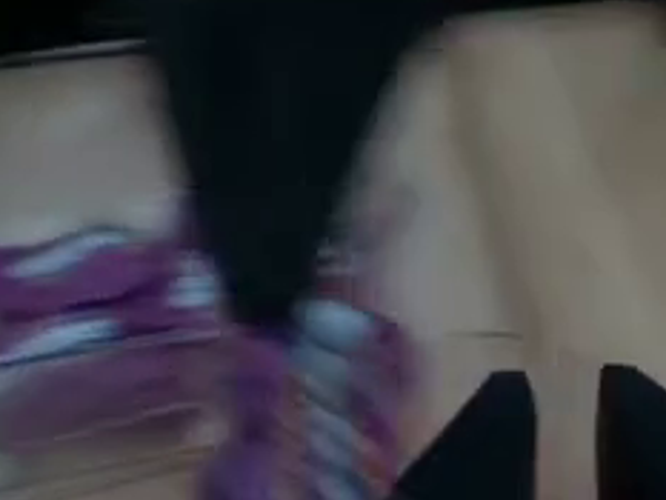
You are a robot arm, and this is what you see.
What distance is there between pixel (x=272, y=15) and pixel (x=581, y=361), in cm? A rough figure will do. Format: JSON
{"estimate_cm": 28}

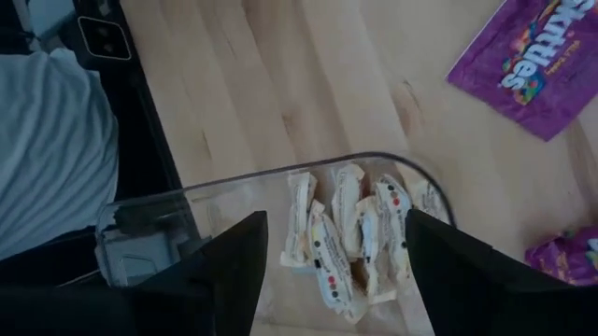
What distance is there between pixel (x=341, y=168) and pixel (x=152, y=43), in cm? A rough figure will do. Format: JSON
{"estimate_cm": 25}

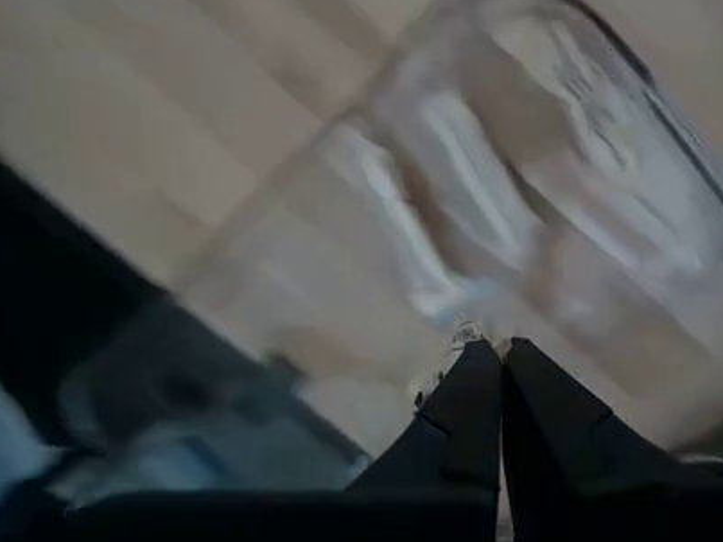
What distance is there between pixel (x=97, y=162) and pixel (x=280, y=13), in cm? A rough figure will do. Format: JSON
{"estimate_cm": 14}

